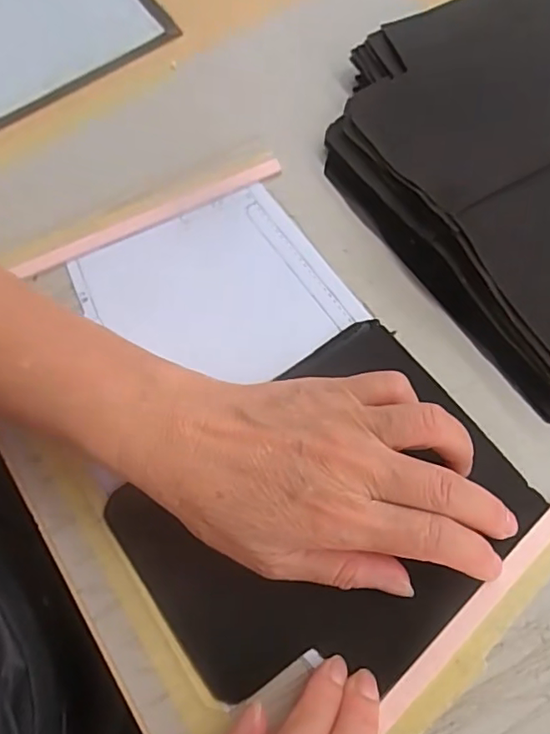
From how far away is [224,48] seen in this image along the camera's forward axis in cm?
40.8

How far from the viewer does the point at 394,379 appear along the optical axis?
25.2cm

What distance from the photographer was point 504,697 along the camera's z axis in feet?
0.725

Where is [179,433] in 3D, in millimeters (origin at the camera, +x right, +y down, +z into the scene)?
(-36, 29, 238)

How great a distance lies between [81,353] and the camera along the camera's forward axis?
0.825ft

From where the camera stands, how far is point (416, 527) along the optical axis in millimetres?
217

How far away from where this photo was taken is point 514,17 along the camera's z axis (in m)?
0.338

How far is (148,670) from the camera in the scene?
0.841 ft

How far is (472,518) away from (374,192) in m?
0.194

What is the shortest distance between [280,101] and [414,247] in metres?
0.151

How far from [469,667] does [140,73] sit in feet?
1.353

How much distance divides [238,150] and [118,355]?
18.4 cm

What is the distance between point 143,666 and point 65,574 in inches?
2.34

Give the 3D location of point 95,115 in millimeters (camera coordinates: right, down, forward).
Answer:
(-110, -161, 409)

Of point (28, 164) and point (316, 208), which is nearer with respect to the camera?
point (316, 208)

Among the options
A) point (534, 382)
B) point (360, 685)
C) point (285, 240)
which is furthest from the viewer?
point (285, 240)

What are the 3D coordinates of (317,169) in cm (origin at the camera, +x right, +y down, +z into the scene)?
(3.0, -11.8, 35.6)

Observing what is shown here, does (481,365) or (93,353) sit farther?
(481,365)

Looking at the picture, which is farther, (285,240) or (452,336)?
(285,240)

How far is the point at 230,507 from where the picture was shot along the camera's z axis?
231mm

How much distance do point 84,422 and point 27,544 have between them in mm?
195

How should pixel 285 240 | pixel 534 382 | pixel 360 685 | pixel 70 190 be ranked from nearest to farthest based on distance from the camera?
pixel 360 685 → pixel 534 382 → pixel 285 240 → pixel 70 190

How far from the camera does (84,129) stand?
0.406 meters
